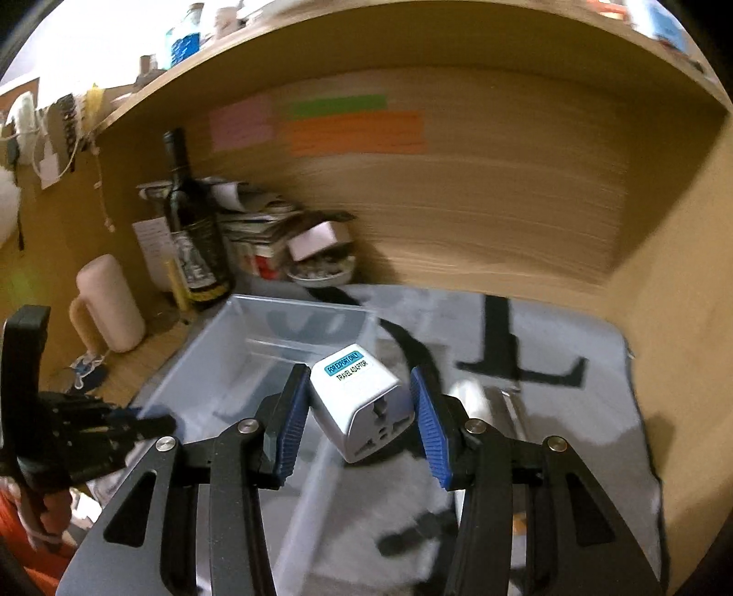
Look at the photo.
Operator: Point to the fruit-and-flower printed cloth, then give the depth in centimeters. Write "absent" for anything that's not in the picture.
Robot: absent
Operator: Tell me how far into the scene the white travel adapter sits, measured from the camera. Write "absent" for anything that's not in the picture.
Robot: Approx. 9.4 cm
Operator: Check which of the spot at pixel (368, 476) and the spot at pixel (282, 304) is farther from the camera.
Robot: The spot at pixel (282, 304)
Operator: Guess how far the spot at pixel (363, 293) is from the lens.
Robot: Approx. 40.1 cm
